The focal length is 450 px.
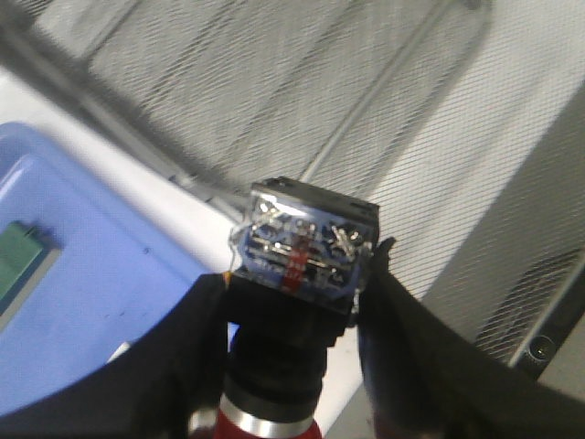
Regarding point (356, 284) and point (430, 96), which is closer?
point (356, 284)

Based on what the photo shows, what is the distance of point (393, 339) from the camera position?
84 millimetres

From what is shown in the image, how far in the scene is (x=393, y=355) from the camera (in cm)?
8.5

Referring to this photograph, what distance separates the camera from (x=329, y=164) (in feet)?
1.284

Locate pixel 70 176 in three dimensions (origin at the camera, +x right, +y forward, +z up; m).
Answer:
(-0.195, 0.399, 0.022)

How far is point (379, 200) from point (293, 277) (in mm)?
297

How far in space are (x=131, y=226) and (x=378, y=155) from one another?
0.722 ft

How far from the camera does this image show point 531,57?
1.320 ft

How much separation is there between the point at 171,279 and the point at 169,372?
0.339 m

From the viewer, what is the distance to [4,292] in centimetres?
37.8

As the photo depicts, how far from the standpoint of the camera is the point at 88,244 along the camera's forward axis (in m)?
0.406

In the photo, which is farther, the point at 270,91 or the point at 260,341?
the point at 270,91

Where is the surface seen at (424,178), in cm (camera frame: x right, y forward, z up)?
(11.4, 39.2, 1.9)

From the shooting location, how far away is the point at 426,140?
39.7 cm

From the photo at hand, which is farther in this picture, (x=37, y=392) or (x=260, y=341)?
(x=37, y=392)

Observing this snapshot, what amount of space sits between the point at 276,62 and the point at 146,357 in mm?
359

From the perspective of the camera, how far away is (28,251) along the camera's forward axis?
381 millimetres

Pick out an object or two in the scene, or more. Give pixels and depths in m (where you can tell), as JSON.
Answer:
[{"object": "rim wire", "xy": [392, 91]}, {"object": "flat blue plastic tray", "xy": [83, 283], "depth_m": 0.401}]
